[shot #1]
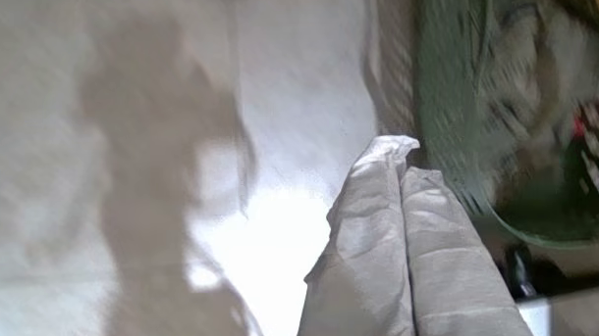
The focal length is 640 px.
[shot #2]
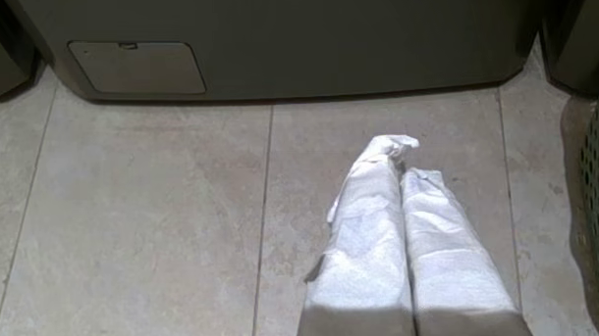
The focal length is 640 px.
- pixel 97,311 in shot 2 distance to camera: 810 mm.
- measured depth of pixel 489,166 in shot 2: 863 mm.
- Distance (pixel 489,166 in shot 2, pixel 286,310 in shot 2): 339 mm.
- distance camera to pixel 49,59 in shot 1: 803 mm.
